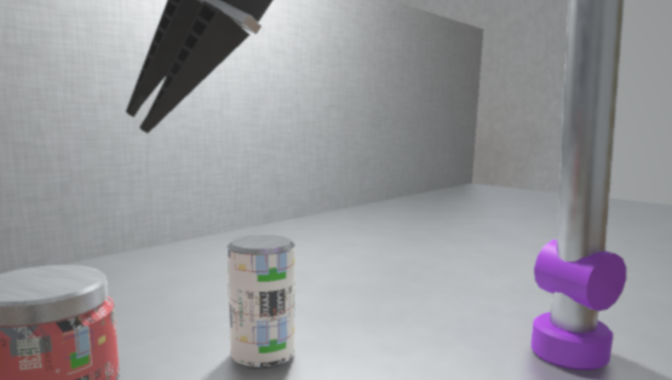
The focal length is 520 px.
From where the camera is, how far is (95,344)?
0.302 meters

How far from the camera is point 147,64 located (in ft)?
1.067

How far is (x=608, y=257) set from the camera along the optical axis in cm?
49.2

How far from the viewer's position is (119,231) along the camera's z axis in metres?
0.897

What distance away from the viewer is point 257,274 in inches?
18.78

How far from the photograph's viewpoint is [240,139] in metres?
1.082

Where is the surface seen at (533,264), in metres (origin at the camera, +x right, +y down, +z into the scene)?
(0.338, 0.129, 0.877)

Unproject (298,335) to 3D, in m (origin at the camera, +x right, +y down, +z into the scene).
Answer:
(-0.042, 0.165, 0.574)

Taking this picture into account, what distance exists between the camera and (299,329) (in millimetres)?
590

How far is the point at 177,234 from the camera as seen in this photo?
3.238ft

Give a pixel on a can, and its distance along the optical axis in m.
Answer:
[262, 300], 0.481 m
